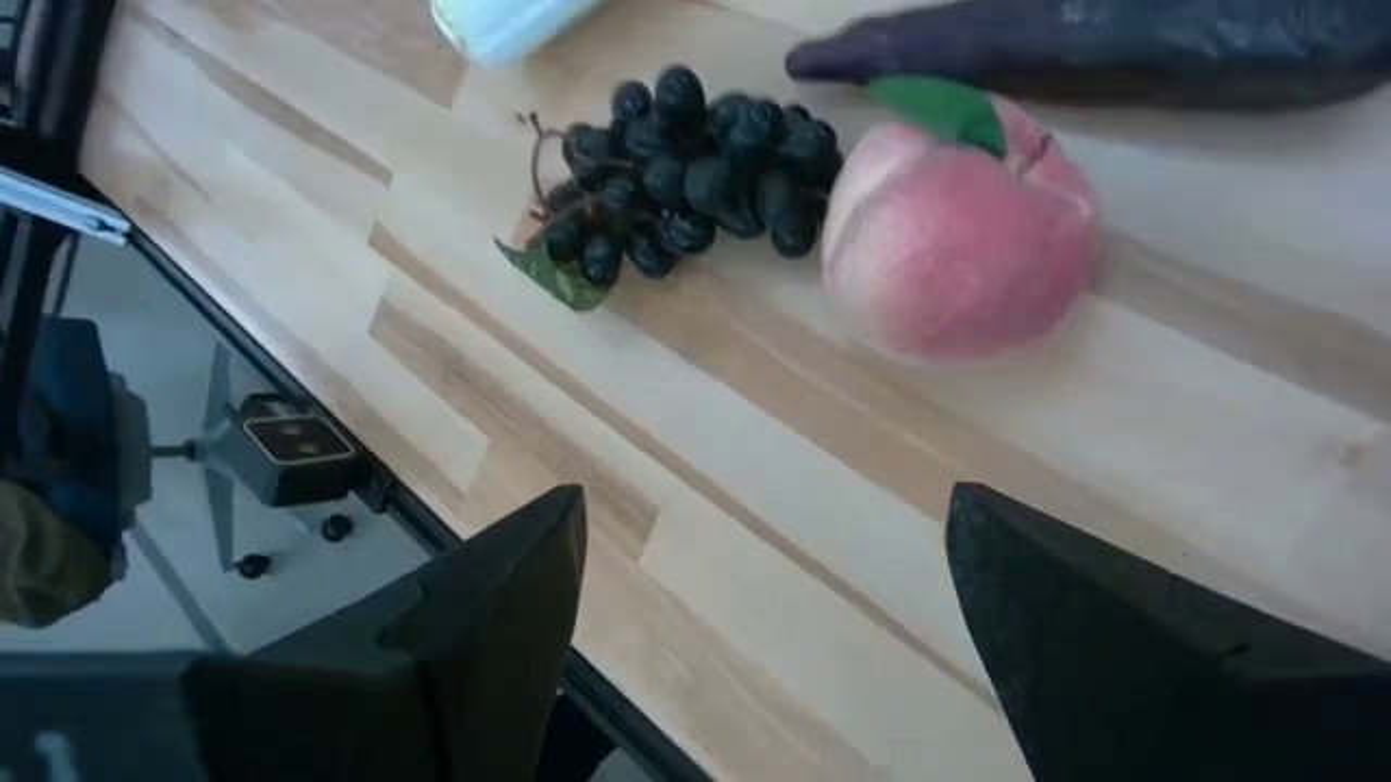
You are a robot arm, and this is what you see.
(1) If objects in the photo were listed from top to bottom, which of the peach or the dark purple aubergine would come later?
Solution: The peach.
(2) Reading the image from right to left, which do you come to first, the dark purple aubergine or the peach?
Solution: The dark purple aubergine.
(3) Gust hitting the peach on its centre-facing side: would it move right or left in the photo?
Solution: Right.
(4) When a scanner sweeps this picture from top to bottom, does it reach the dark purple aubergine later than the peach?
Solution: No.
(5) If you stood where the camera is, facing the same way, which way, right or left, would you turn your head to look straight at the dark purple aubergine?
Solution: Right.
